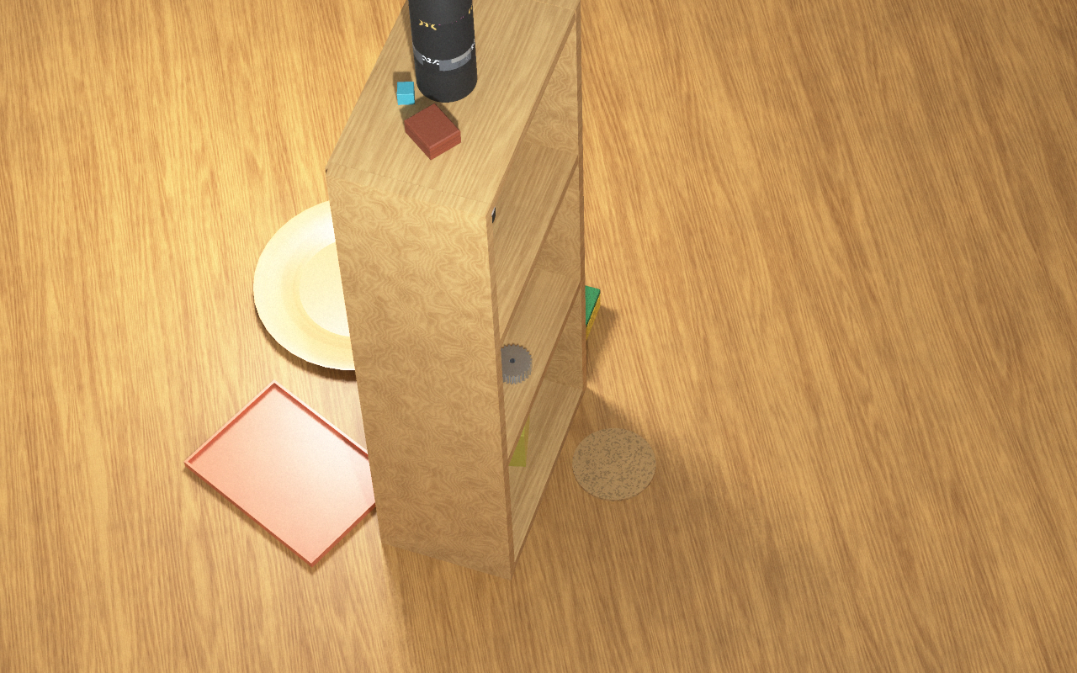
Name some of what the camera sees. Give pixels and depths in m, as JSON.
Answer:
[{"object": "gear", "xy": [516, 364], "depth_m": 2.892}, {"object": "coaster", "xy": [613, 464], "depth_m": 3.120}]

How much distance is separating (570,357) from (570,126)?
44.8 cm

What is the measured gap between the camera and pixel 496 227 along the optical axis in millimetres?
2728

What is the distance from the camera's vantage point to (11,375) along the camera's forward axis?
3.217m

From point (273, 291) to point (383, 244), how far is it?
74.3 centimetres

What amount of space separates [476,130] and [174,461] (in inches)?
32.33

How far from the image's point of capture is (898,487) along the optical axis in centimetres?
309.7

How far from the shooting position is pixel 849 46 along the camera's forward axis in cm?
347.7

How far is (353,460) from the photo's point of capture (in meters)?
3.133

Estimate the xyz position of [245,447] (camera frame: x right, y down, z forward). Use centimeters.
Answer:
(-35.5, 13.5, 314.7)

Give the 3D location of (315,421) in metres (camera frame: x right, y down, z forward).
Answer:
(-0.271, 0.104, 3.165)

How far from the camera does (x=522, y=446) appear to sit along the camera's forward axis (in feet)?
10.067

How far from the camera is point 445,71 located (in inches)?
97.79

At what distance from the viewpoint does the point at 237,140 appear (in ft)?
11.199

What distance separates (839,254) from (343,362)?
2.103 ft

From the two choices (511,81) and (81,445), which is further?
(81,445)

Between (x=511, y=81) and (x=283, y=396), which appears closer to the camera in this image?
(x=511, y=81)

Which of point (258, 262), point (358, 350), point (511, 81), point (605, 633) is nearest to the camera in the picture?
point (511, 81)
